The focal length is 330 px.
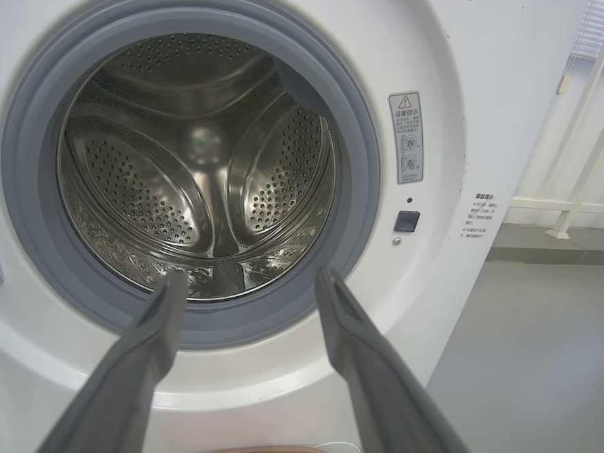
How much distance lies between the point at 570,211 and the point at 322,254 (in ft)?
5.486

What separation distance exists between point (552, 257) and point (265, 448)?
1.474 meters

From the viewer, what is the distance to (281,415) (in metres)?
0.407

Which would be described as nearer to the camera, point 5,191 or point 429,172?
point 5,191

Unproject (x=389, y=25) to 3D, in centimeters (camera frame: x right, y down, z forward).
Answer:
(6.6, -15.3, 25.9)

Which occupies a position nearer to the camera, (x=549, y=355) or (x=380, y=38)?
(x=380, y=38)

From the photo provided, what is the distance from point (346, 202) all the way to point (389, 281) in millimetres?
108

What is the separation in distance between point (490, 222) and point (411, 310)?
0.119 m

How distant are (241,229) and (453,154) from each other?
0.425 meters

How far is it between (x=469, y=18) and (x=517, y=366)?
2.856ft

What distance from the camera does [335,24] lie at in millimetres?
249

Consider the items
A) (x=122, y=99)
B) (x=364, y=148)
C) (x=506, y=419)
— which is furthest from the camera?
(x=506, y=419)

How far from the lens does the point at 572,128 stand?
142.1cm

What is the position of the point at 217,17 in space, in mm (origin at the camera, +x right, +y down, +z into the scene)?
(-59, -148, 222)

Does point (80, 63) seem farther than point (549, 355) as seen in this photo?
No

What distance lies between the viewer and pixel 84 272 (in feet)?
0.997

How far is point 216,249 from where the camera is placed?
662 millimetres

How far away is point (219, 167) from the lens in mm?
591

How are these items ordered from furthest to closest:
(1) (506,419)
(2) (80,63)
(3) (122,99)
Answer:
1. (1) (506,419)
2. (3) (122,99)
3. (2) (80,63)

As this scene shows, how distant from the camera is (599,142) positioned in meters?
1.477

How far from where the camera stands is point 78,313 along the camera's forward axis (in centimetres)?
30.0

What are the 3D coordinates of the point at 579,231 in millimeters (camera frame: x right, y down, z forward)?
(1256, 23, 1661)

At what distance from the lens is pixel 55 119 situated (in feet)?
0.759
